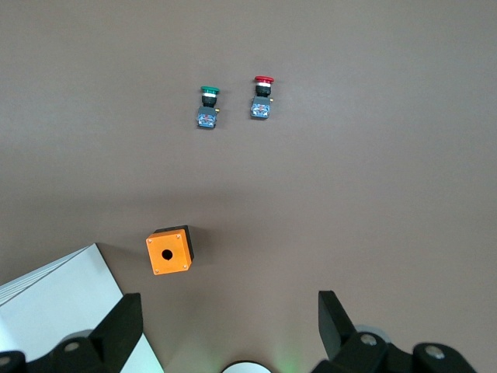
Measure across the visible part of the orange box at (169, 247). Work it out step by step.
True size ≈ 8.9 cm
Opposite edges: (165, 228), (174, 271)
Apparent size = √((174 - 165)² + (271 - 228)²) = 44 px
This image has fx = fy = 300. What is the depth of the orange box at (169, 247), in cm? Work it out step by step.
Depth = focal length · true size / apparent size = 300 · 8.9 / 44 = 60.7 cm
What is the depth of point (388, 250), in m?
0.657
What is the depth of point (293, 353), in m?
0.703
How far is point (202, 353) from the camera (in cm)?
70.8
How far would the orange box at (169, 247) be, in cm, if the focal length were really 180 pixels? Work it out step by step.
Depth = focal length · true size / apparent size = 180 · 8.9 / 44 = 36.4 cm
